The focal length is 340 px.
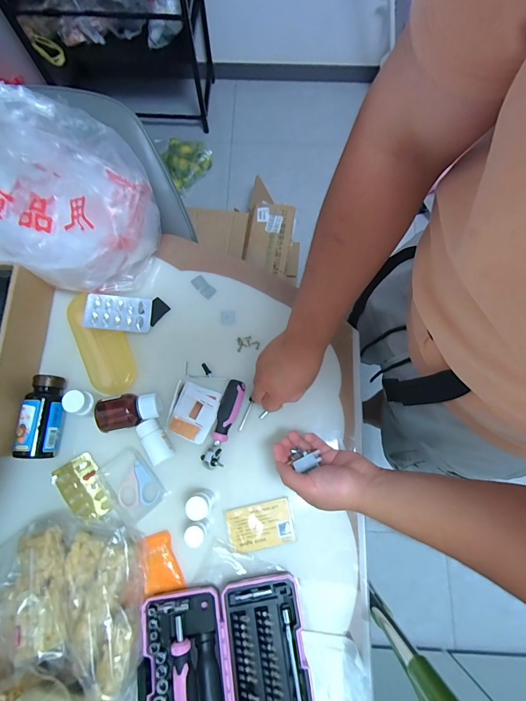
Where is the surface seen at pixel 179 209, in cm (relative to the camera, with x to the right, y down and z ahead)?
(-13.1, -22.1, 53.3)

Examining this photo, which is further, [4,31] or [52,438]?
[4,31]

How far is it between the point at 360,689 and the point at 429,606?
36.86 inches

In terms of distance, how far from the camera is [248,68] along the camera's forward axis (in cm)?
157.6

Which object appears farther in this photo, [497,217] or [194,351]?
[194,351]

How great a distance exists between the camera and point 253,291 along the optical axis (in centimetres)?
53.8

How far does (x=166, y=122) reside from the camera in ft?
4.833

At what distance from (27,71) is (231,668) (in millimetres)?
1941

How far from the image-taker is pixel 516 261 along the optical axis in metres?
0.190

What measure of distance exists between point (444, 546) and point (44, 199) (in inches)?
24.49

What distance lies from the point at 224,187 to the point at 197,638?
1525 millimetres

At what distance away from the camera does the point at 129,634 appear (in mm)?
379

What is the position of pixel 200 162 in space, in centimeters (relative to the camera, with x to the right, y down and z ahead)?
(-26.6, -79.9, 144.6)

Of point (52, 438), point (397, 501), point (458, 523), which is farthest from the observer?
point (52, 438)

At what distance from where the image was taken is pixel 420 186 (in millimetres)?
291

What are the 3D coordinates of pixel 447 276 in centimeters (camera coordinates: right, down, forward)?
(15.0, -6.0, 27.7)

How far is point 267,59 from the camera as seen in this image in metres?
1.557

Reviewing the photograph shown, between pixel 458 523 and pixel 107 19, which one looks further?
pixel 107 19

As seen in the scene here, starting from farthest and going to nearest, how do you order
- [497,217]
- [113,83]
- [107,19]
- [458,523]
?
[113,83] → [107,19] → [458,523] → [497,217]

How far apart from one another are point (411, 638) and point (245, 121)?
2.050 metres

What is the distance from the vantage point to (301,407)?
0.493m

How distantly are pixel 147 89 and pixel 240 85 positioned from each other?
426mm

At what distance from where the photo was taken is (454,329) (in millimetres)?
285
